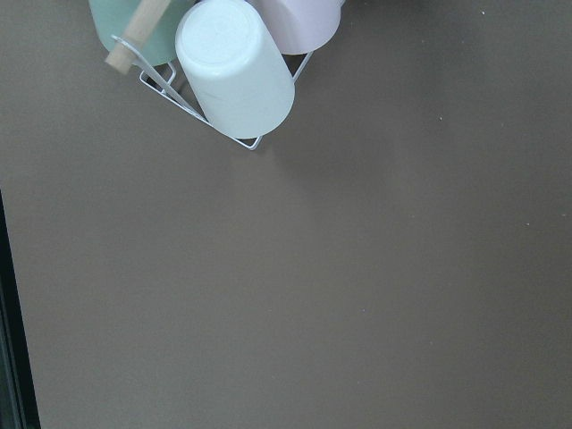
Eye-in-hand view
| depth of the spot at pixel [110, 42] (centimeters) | 29.4 |
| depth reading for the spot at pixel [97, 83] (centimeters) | 41.9 |
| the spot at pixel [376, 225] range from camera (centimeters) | 41.1 |
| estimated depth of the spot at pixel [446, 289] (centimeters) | 41.0 |
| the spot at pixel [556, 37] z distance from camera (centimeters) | 40.1 |
